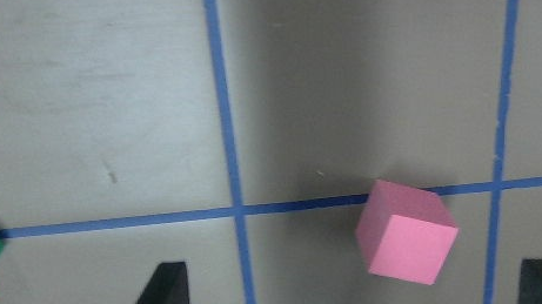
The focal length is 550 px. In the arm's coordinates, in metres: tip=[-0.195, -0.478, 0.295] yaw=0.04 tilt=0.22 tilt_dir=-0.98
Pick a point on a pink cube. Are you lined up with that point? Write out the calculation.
Pink cube: at (407, 231)
Spot straight below the gripper: (291, 38)
Gap right in the image ≈ 0.084 m
Gap up in the image ≈ -0.148 m
Image right, in the arm's axes = (cos(yaw), sin(yaw)) = (cos(0.04), sin(0.04)) = (0.999, 0.040)
Image up, in the arm's axes = (-sin(yaw), cos(yaw)) = (-0.040, 0.999)
Move = gap right * image right + gap up * image up = 0.084 * (0.999, 0.040) + (-0.148) * (-0.040, 0.999) = (0.090, -0.144) m
Goal = tip + move = (-0.195, -0.478) + (0.090, -0.144) = (-0.105, -0.622) m
Distance to move = sqrt(0.090^2 + (-0.144)^2) = 0.170 m
Lined up (within 0.02 m)? 0.170 >= 0.02, so no
